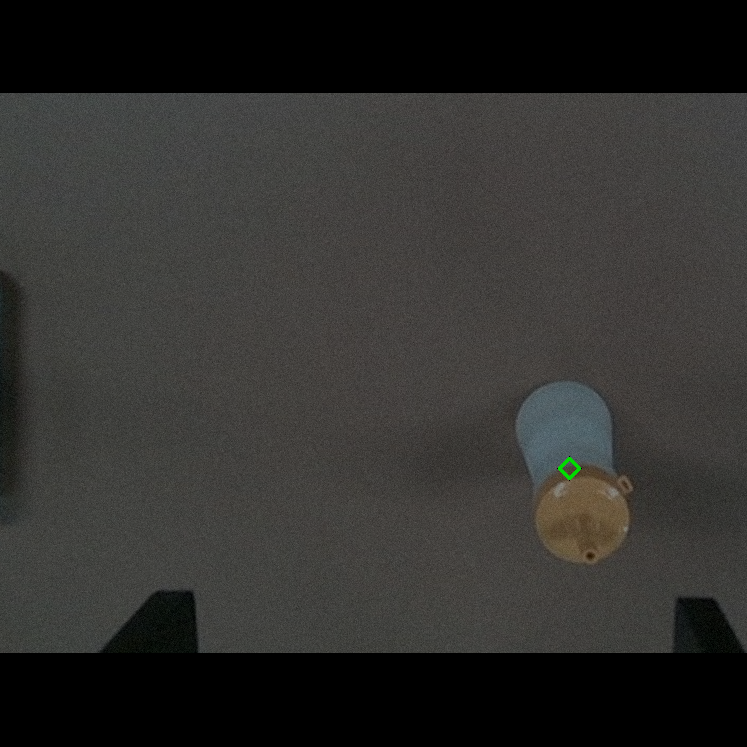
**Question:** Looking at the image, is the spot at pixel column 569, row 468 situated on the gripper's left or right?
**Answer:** right

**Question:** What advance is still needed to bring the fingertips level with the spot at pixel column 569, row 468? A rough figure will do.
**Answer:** approx. 30 centimetres

